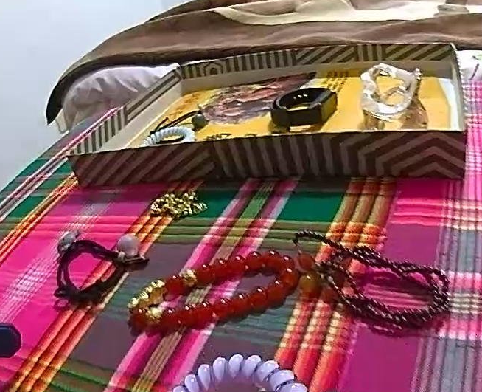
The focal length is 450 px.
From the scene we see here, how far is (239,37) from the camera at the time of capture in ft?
3.067

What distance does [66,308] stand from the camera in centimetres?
26.0

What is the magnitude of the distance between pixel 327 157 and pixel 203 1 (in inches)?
41.26

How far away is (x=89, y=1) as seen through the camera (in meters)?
1.739

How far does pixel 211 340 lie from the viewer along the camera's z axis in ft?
0.679

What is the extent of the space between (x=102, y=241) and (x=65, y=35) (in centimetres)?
163.1

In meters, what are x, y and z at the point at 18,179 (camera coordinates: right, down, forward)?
(-0.259, -0.030, 0.487)

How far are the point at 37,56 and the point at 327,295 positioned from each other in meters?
1.682

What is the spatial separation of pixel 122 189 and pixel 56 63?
1510 millimetres

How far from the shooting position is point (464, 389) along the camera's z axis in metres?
0.149

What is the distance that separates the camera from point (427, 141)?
0.872 ft

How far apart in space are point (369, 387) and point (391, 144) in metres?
0.164

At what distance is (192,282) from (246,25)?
90.0 cm

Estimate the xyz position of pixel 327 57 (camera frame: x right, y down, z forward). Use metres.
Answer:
(0.091, -0.158, 0.488)

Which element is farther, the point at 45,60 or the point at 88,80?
the point at 45,60

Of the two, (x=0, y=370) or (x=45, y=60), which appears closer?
(x=0, y=370)

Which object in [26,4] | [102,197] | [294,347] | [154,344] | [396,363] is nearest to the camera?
[396,363]

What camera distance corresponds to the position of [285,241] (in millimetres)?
259

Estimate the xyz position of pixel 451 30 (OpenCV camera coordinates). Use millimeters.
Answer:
(400, -352, 801)

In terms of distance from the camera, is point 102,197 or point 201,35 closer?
point 102,197

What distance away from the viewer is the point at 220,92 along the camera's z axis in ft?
1.733

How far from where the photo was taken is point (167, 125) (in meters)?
0.454

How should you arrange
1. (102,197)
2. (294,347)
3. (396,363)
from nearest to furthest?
(396,363)
(294,347)
(102,197)
